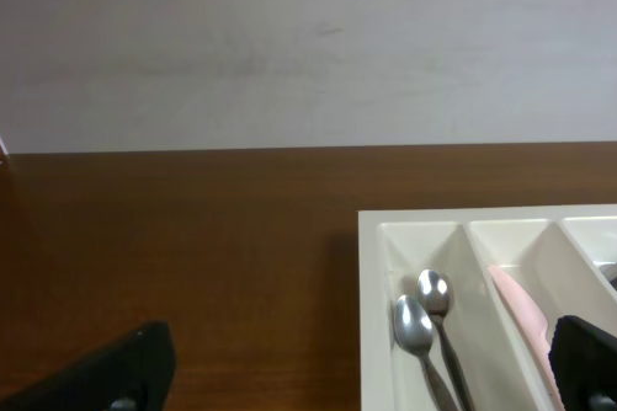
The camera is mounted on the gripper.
| the spoons at (420, 320) left or right of hand | right |
| fingers to the spoons at (420, 320) forward along the gripper's axis (cm) | 15.5 |
